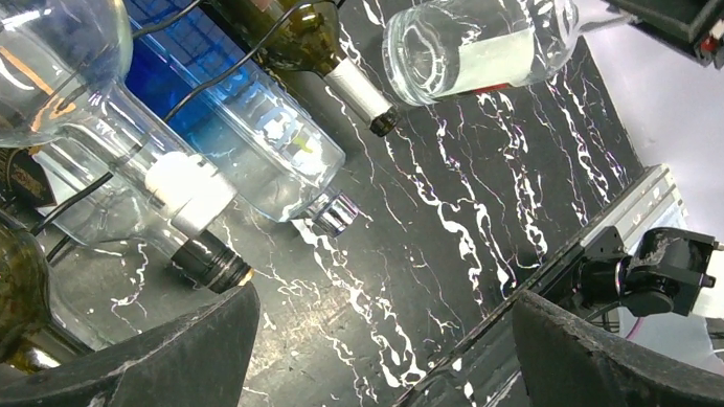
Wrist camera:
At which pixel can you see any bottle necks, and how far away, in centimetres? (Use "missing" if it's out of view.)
[203, 261], 29.1 centimetres

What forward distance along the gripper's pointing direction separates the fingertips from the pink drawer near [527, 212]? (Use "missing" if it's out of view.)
missing

